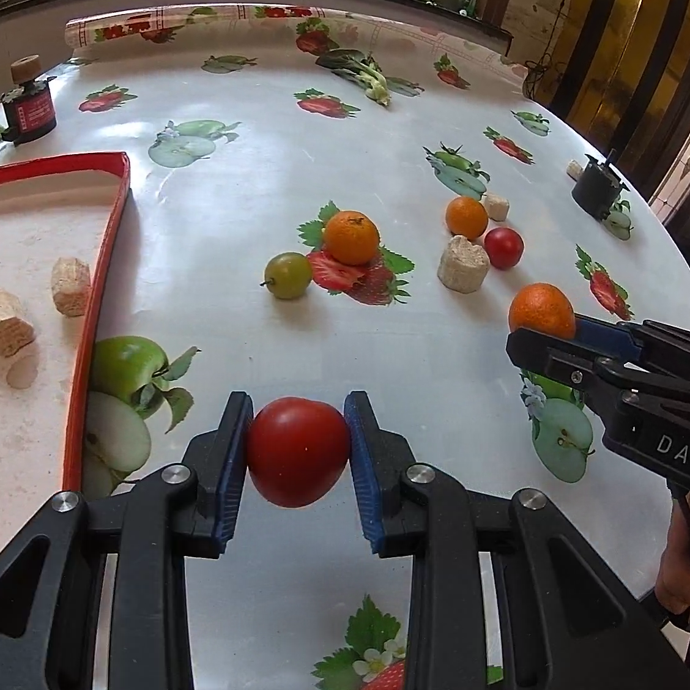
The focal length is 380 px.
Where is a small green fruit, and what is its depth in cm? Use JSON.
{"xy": [286, 272], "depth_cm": 20.6}
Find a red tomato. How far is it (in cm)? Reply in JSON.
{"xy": [296, 446], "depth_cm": 9.7}
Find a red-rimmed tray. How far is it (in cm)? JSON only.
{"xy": [18, 214], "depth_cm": 23.1}
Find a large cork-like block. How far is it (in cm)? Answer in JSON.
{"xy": [4, 327], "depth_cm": 15.2}
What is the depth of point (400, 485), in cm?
7.5
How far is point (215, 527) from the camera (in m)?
0.066
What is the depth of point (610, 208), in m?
0.376
